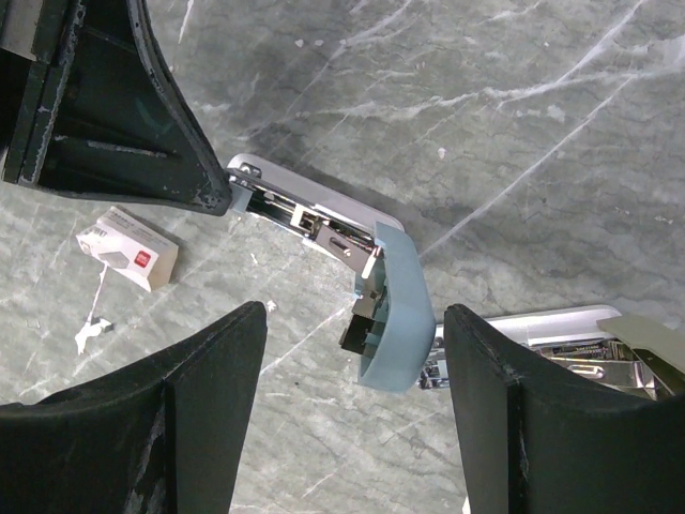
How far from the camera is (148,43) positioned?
16.4cm

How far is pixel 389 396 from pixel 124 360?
19.0 cm

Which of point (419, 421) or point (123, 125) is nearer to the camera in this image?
point (123, 125)

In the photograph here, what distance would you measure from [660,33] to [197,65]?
22.9 centimetres

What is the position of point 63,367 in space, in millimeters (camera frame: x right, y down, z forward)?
(-205, 82, 354)

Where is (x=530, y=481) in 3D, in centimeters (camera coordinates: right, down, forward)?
(2.8, 3.4, 6.8)

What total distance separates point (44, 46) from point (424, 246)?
6.76 inches

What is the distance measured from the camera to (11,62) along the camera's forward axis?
14.7 cm

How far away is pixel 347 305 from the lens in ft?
0.86

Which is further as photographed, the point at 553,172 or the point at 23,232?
the point at 23,232

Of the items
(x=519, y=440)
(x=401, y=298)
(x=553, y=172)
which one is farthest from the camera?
(x=553, y=172)

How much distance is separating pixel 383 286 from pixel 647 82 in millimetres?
144

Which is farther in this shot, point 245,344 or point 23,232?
point 23,232

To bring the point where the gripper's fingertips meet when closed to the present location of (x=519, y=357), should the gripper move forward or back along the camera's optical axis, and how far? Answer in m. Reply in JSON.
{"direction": "back", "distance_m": 0.057}

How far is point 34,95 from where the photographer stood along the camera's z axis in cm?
15.3

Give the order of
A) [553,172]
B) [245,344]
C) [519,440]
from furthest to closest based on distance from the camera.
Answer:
[553,172]
[245,344]
[519,440]

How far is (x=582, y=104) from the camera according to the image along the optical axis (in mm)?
199

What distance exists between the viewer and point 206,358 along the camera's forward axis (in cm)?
9.9

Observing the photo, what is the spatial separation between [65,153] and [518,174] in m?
0.19

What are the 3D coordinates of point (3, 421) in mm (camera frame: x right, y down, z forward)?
(-33, 16, 47)

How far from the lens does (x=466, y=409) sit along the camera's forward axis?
0.11m

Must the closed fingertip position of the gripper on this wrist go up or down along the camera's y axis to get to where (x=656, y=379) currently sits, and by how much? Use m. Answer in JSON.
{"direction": "down", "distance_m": 0.026}

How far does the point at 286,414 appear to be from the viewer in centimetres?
29.1

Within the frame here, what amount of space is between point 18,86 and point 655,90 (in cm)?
24.0

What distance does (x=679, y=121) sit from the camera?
0.614 ft

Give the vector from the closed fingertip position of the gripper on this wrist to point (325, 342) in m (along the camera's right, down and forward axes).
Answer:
(-0.013, 0.031, 0.121)

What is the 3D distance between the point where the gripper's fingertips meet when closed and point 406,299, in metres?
0.02
